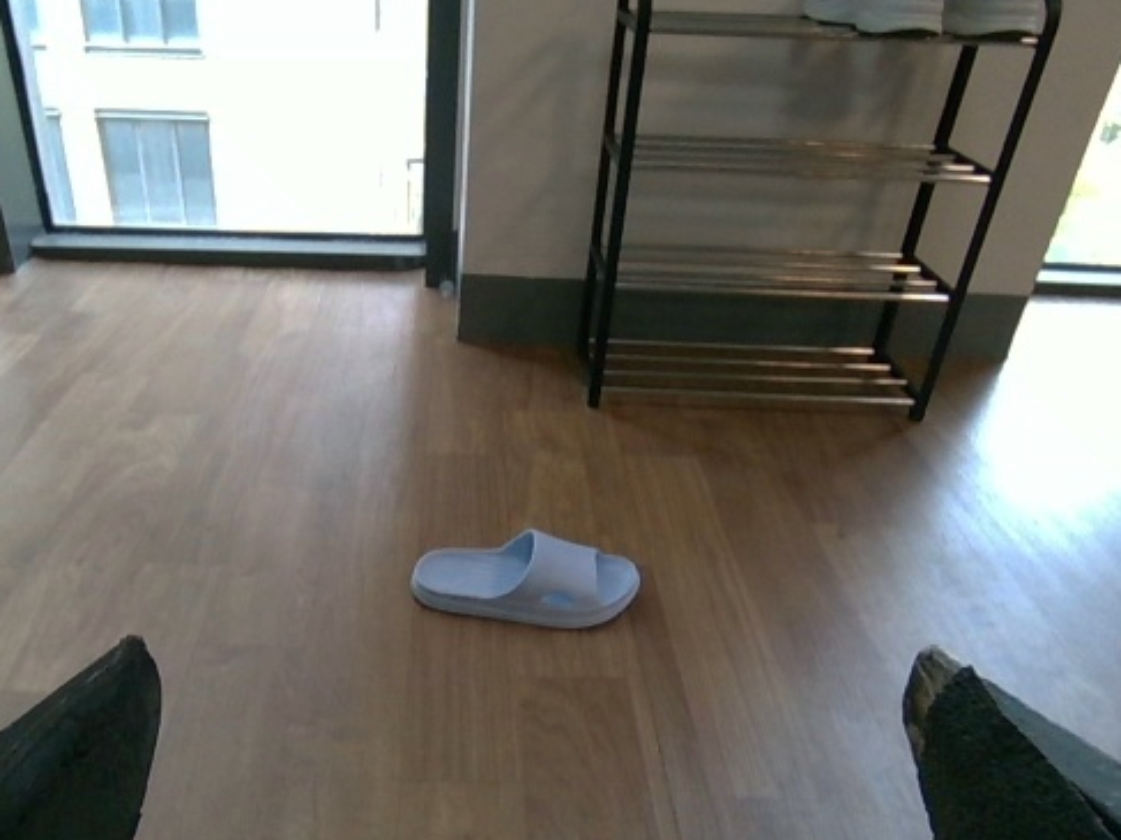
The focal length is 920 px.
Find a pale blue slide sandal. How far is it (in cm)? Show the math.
Position in the image: (542, 581)
Edges: (419, 560), (636, 592)
Span in pixels = sqrt((636 - 419)^2 + (592 - 560)^2) = 219 px
Actual span: about 21.2 cm
Depth = focal length * actual span / span in pixels = 920 * 21.2 / 219 = 89.1 cm
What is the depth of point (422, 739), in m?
0.754
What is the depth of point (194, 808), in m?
0.692
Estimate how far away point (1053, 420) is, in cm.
122.9
